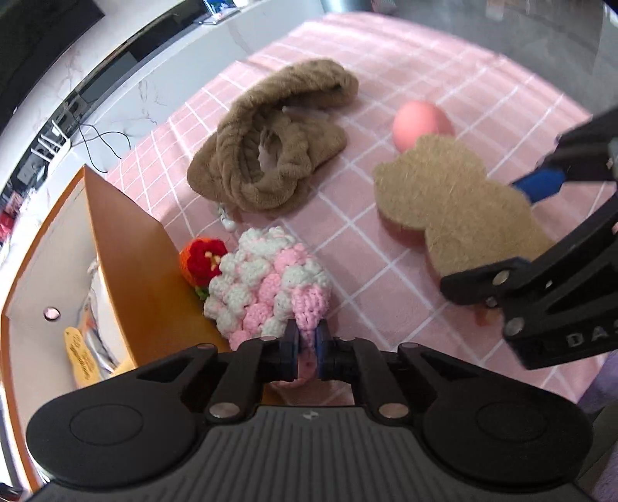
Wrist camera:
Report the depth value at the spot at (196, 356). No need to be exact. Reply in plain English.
The camera is 8 centimetres from the spot at (196, 356).
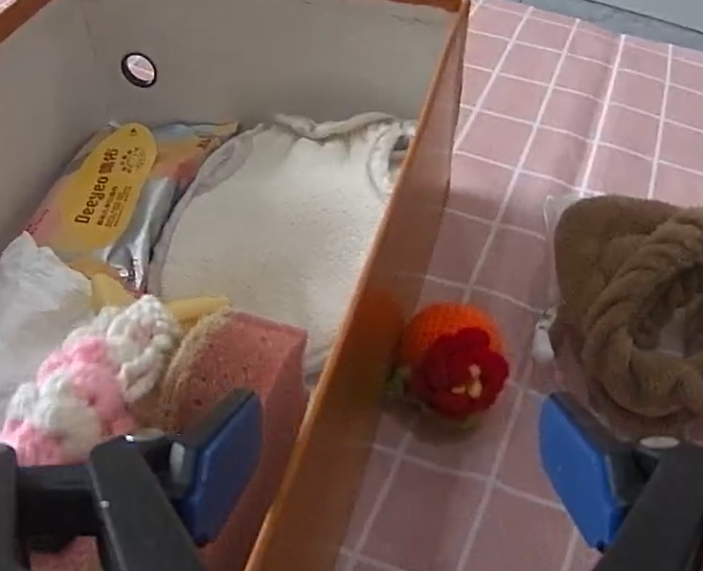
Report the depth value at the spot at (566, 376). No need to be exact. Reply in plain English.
The camera is 31 centimetres from the spot at (566, 376).
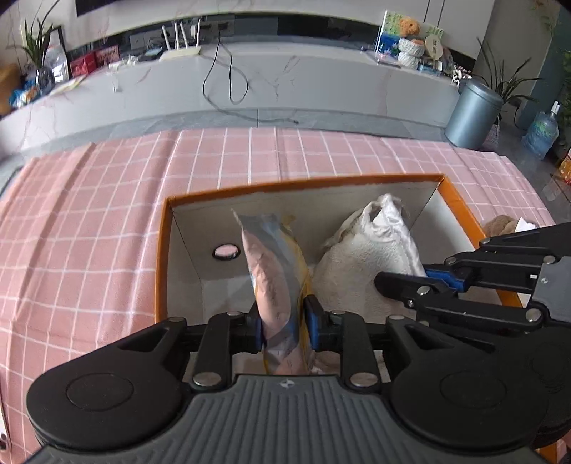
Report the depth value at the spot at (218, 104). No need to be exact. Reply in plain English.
The camera is 118 centimetres from the spot at (218, 104).
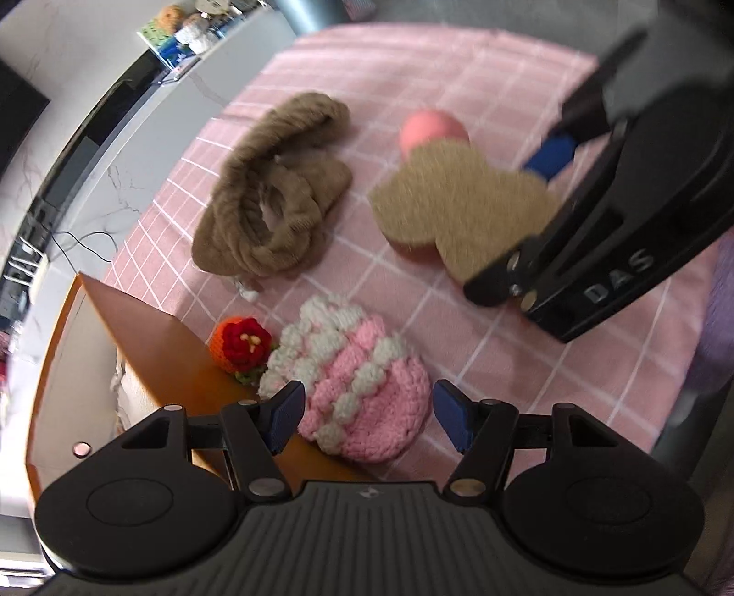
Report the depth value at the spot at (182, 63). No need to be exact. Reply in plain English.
The camera is 103 centimetres from the spot at (182, 63).
